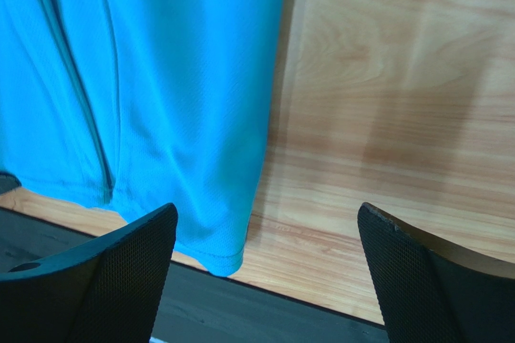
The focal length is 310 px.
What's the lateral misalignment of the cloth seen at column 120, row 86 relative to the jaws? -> That's 8.6 centimetres left.
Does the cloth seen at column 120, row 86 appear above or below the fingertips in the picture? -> In the picture, the cloth seen at column 120, row 86 is above the fingertips.
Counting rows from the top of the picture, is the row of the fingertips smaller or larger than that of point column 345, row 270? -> The row number is smaller for the fingertips.
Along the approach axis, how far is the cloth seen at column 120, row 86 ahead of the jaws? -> 6.7 centimetres more.
